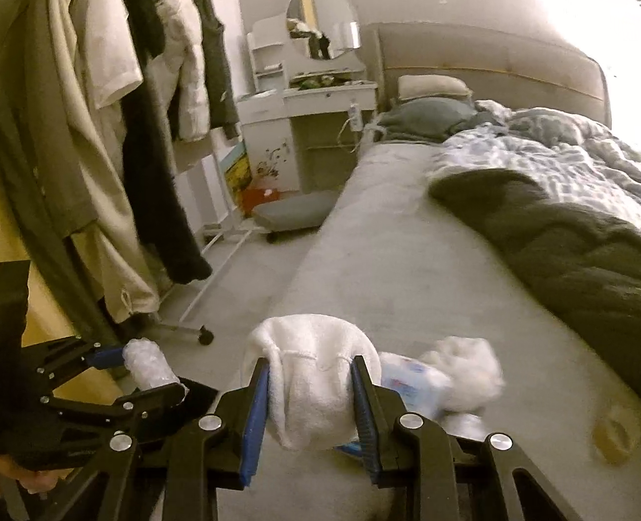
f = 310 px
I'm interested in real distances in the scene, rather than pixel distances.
Between the point at (446,78) and the point at (176,234), the distance is 133.7 cm.
In this photo, of the point at (300,141) and the point at (482,151), the more distant one is the point at (300,141).
From where the picture was taken, the point at (278,447) is about 19.3 cm away.
The straight-line distance between the point at (82,135) and the point at (250,291) is 81.4 cm.
Of the point at (82,135) and the point at (250,291), the one sitting further away is the point at (250,291).
